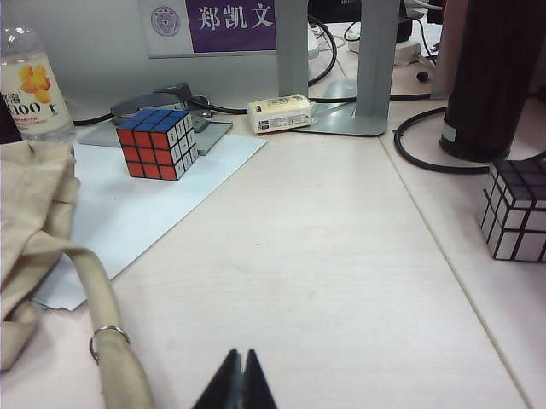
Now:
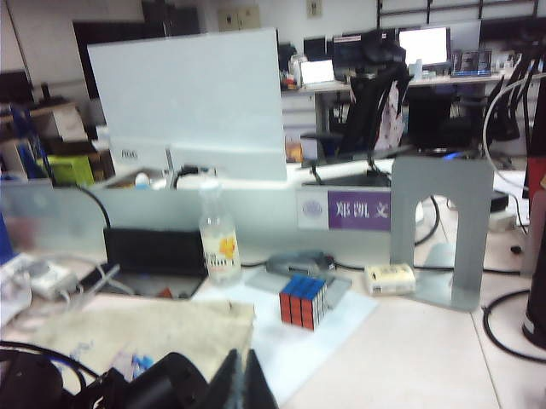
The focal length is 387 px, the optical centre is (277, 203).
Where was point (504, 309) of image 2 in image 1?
[417, 130]
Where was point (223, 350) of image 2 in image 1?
[13, 209]
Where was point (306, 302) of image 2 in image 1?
[159, 136]
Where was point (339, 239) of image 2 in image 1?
[210, 74]
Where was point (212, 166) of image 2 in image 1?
out of view
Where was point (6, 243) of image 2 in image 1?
out of view
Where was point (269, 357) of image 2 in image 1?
[106, 218]
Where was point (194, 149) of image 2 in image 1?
out of view
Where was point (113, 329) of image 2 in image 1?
out of view
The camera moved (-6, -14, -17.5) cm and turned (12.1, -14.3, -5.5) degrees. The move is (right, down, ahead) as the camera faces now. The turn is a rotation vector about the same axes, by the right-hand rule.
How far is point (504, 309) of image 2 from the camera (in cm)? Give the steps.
Match in image 1: (417, 130)
Lens distortion: small
Corrected for the turn = (417, 130) rotated by (-12.1, 14.3, 5.5) degrees = (540, 229)
Shift in y = 229 - 309 = -80 px
Pixels from centre = 229 - 203 = 26 px
Depth = (focal length * move down - pixels from centre * move ahead) / shift = (387 * (-14) - 26 * (-17.5)) / (-80) = (-5418 - (-455)) / (-80) = -4963 / (-80) = 62.0 cm
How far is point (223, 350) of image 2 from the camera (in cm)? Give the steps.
Match in image 1: (13, 209)
Lens distortion: small
Corrected for the turn = (13, 209) rotated by (-12.1, 14.3, 5.5) degrees = (130, 268)
Shift in x = 130 - 223 = -93 px
Pixels from centre = 130 - 277 = -147 px
Depth = (focal length * move right - pixels from centre * move ahead) / shift = (387 * (-6) - (-147) * (-17.5)) / (-93) = (-2322 - 2572.5) / (-93) = -4894.5 / (-93) = 52.6 cm
